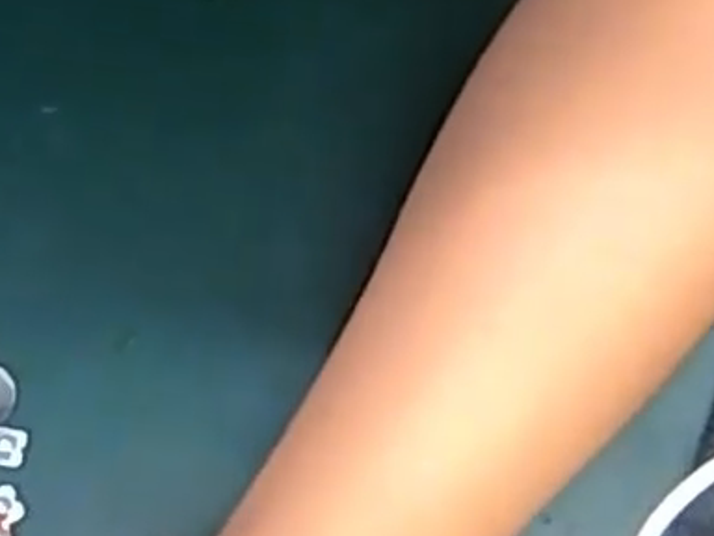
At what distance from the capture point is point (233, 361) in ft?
1.069

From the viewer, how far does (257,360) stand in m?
0.326

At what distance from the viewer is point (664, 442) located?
12.86 inches

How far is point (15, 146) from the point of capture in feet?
1.127

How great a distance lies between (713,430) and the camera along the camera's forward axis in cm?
32.3

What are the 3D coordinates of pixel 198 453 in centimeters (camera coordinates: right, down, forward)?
(-4.3, 5.0, 31.9)

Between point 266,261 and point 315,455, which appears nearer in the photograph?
point 315,455

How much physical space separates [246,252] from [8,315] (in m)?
0.069

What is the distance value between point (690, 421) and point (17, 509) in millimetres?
185

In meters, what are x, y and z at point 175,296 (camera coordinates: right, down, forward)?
(-0.051, 0.008, 0.334)

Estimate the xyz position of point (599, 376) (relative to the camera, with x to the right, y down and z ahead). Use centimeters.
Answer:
(5.5, 2.5, 27.0)

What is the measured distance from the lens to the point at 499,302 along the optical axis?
0.854 feet

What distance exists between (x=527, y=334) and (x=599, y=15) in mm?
78

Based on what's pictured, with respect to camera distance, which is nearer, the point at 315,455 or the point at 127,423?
the point at 315,455

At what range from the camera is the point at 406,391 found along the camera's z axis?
25.8cm

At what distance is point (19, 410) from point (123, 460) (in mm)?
32

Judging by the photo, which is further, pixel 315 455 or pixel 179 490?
pixel 179 490

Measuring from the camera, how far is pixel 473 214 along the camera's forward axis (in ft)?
0.902

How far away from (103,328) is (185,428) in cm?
3.7

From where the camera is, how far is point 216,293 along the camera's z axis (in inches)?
13.13
